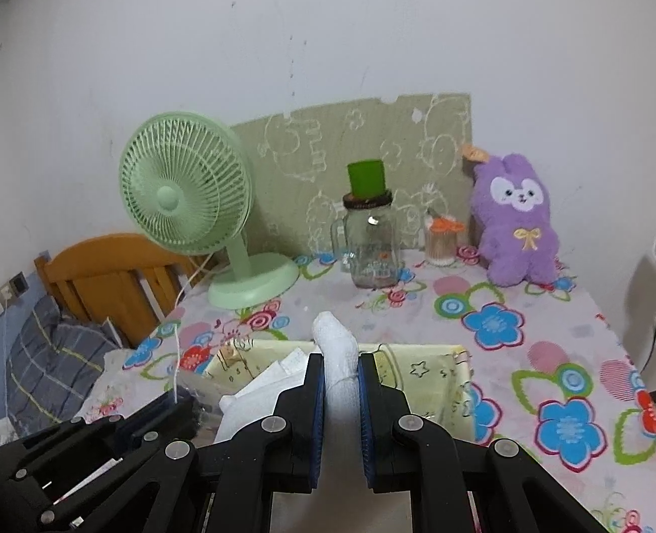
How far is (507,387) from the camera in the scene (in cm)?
25.8

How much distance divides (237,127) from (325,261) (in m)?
0.316

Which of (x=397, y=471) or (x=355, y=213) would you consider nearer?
(x=397, y=471)

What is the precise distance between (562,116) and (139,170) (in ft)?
2.280

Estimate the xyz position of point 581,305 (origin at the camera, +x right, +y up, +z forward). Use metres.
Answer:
(0.361, -0.049, 0.330)

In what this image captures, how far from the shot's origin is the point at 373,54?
43.1 centimetres

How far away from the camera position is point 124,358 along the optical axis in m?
0.590

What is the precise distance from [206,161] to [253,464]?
366mm

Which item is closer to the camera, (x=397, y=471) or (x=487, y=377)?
(x=397, y=471)

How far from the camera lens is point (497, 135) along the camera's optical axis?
0.447 m

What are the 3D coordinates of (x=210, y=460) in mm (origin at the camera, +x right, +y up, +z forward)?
(-31, -50, 65)

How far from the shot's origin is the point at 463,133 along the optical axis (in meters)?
0.463

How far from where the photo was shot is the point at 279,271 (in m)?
0.547

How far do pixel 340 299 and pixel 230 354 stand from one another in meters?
0.245

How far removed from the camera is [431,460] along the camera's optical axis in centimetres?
5.9

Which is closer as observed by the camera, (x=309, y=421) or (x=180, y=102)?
(x=309, y=421)

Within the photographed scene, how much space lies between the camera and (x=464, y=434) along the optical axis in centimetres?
14.4
